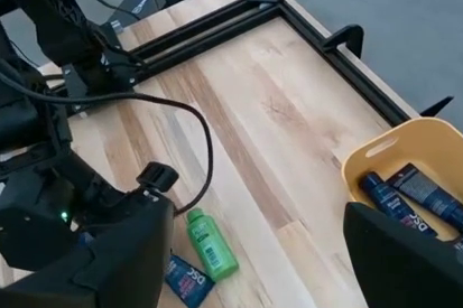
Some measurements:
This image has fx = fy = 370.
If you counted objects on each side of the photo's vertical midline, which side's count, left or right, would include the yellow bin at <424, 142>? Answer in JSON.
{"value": "right"}

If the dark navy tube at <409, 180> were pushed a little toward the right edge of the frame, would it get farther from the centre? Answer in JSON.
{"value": "yes"}

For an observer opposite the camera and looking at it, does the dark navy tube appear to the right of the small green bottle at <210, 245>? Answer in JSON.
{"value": "no"}

